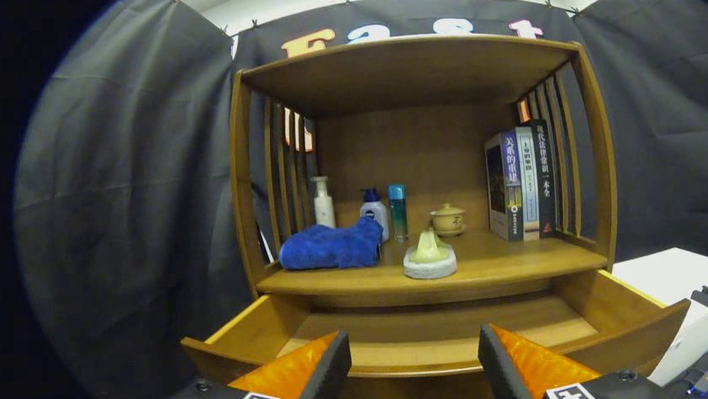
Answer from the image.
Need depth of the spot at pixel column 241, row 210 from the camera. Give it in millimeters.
403 mm

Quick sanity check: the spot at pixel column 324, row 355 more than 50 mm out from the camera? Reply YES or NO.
YES

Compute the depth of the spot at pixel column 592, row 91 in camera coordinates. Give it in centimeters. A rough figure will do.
26 cm

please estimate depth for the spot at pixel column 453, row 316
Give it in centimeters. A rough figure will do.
40 cm

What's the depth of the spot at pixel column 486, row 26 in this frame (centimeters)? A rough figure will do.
98 cm

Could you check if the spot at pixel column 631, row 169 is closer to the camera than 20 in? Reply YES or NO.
NO

